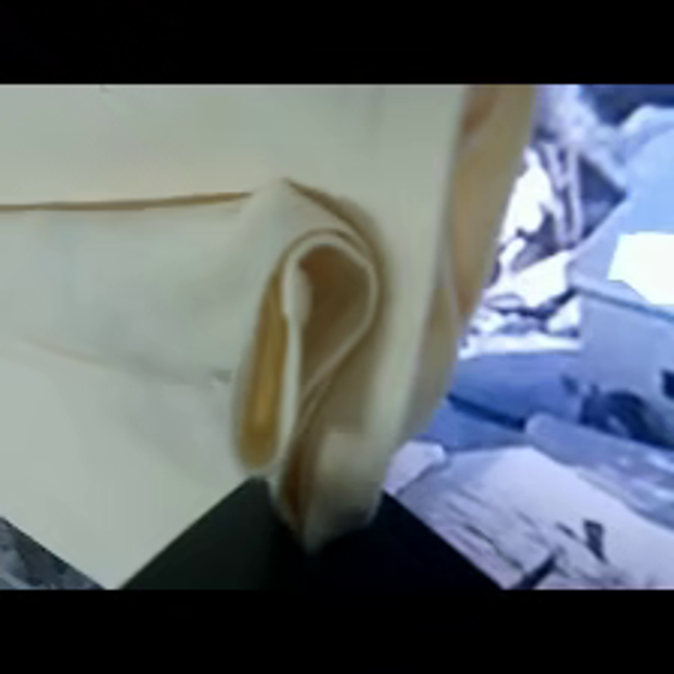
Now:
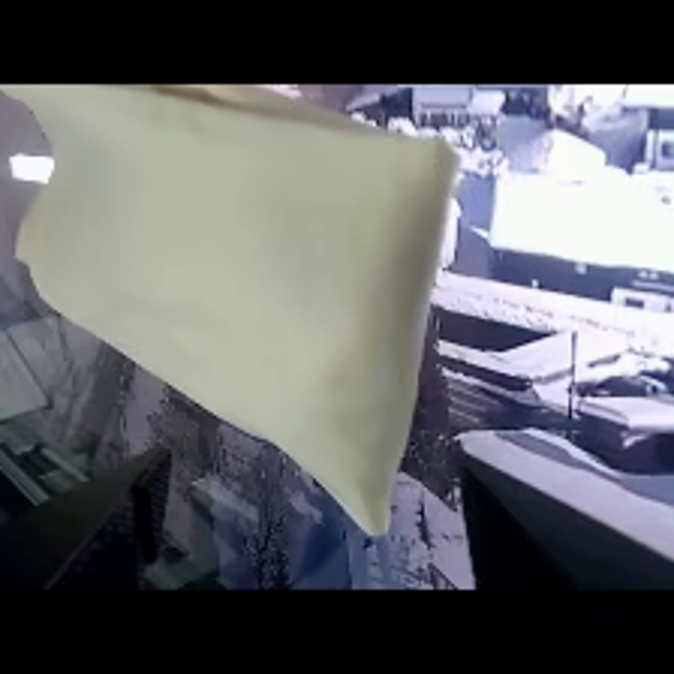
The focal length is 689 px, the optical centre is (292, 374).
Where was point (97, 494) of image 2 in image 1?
on the gripper
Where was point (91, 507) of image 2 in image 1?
on the gripper
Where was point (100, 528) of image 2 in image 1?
on the gripper
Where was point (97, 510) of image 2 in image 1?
on the gripper
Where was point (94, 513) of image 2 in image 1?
on the gripper
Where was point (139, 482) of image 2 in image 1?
on the gripper
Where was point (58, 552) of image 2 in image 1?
on the gripper
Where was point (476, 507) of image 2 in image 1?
on the gripper
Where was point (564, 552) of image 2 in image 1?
on the gripper
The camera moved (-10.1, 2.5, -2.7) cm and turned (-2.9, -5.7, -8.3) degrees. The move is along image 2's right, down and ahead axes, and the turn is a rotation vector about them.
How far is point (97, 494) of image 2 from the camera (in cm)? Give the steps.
Same point in image 1: it moves with the camera, so can't triangulate
Depth ~ 13.3 cm
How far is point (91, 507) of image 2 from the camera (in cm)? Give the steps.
Same point in image 1: it moves with the camera, so can't triangulate
Depth ~ 12.6 cm
